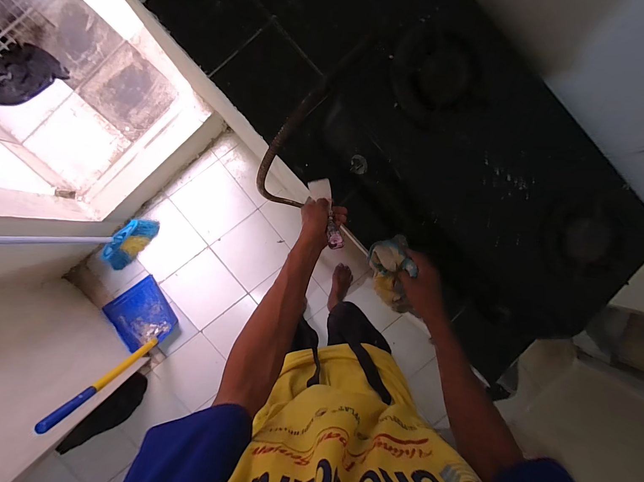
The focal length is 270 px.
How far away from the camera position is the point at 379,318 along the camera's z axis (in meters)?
1.35

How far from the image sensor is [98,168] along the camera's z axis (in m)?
1.15

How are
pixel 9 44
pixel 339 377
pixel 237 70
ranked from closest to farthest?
1. pixel 339 377
2. pixel 237 70
3. pixel 9 44

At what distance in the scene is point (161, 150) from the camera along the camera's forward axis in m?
1.16

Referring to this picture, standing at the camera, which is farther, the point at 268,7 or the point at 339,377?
the point at 268,7

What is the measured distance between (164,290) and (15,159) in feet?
2.43

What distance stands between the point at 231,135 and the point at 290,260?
3.678ft

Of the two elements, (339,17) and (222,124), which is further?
(222,124)

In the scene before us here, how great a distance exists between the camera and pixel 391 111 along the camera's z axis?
20.76 inches

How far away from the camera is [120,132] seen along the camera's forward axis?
114.8 centimetres

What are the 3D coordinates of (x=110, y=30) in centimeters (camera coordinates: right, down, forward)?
(-86.9, -86.8, 112.5)

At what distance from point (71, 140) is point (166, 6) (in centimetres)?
90.4

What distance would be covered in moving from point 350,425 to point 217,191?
125.6cm

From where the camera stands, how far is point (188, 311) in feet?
4.45

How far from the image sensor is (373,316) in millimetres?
1343

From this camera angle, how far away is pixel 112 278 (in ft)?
4.32

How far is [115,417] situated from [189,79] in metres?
1.56

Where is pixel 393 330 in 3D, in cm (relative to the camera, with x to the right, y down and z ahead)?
(39.0, 49.0, 149.4)

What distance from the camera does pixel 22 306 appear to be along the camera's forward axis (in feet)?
3.50

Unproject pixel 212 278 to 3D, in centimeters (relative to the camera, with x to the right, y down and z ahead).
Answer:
(-54.2, 18.5, 135.6)

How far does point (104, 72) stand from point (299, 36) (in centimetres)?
101.6

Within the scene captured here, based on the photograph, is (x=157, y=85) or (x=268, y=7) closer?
(x=268, y=7)

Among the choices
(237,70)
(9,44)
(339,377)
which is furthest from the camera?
(9,44)
